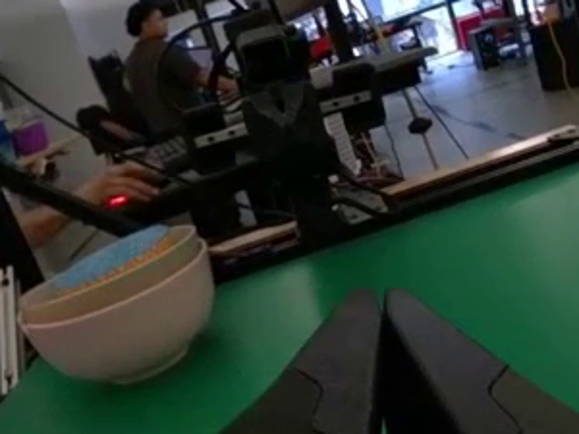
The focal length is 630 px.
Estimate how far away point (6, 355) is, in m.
0.67
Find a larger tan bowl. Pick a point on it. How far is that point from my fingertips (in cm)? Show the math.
Where the fingertips would meet: at (377, 311), depth ≈ 10.9 cm
Larger tan bowl: at (126, 340), depth ≈ 51.5 cm
Forward = object depth - fingertip depth = 51.5 - 10.9 = 40.6 cm
Right of the fingertips ≈ -16.7 cm
Down from the fingertips ≈ 9.3 cm
Total distance = √(forward² + right² + down²) = √(40.6² + (-16.7)² + 9.3²) = 44.9 cm
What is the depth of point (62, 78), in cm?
468.6
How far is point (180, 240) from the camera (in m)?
0.59
